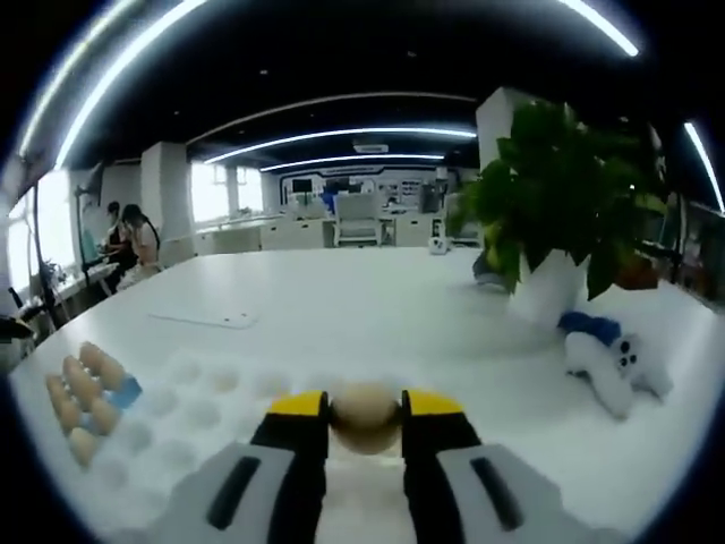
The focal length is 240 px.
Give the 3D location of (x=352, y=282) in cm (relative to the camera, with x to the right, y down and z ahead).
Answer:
(-2.9, 0.5, 52.8)

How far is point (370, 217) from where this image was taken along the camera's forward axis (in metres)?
2.349

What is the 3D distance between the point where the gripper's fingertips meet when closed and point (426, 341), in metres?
0.186

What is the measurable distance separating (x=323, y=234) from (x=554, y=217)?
2.404m

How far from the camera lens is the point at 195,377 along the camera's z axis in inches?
8.58

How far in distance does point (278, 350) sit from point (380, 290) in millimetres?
248

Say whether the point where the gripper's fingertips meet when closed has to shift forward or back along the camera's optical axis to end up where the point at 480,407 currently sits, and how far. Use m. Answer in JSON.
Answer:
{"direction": "forward", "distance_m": 0.054}

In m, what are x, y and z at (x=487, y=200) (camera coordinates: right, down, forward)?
(0.150, -0.099, 0.254)

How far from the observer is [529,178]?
21.4 centimetres

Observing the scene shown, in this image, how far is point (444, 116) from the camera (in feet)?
11.823

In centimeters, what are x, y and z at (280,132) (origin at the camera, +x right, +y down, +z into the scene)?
(-178.0, -309.3, 403.1)

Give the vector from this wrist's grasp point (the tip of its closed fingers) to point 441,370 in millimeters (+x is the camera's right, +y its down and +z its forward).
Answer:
(73, 45, 115)

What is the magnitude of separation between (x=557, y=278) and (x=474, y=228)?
7.515 ft

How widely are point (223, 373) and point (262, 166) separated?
6435 millimetres

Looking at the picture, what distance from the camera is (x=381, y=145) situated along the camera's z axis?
16.088 feet

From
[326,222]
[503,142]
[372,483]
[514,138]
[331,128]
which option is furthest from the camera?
[331,128]

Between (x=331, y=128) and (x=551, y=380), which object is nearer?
(x=551, y=380)

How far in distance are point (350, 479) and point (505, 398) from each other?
0.536 feet

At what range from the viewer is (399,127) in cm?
392.2

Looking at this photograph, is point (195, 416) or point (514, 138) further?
point (514, 138)

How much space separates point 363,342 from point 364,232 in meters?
2.172

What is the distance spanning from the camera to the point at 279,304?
43.0cm

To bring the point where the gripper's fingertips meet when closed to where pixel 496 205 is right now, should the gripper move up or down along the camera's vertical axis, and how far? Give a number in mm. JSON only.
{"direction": "up", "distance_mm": 145}

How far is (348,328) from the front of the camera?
0.343 m

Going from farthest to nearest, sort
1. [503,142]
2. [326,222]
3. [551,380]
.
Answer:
[326,222], [503,142], [551,380]

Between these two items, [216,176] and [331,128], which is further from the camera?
[216,176]

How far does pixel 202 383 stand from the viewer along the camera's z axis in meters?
0.211
